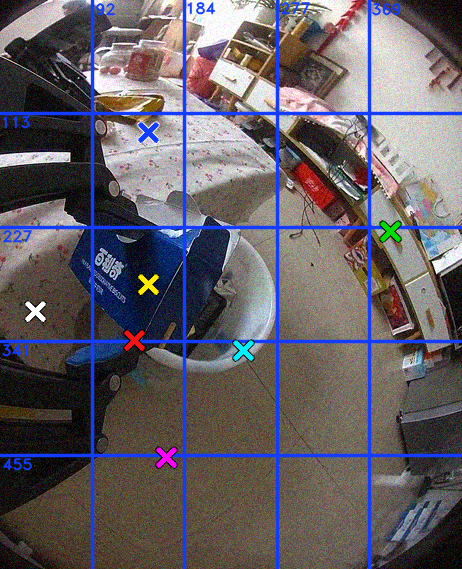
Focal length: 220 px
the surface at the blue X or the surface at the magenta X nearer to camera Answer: surface at the blue X
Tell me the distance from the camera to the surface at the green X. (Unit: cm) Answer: 78.3
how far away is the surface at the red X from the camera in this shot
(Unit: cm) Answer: 9.5
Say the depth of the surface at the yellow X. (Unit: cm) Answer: 9.5
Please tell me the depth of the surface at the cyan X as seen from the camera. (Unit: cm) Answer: 22.1
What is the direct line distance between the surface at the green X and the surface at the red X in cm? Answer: 117.8
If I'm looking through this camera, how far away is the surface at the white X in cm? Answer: 20.5
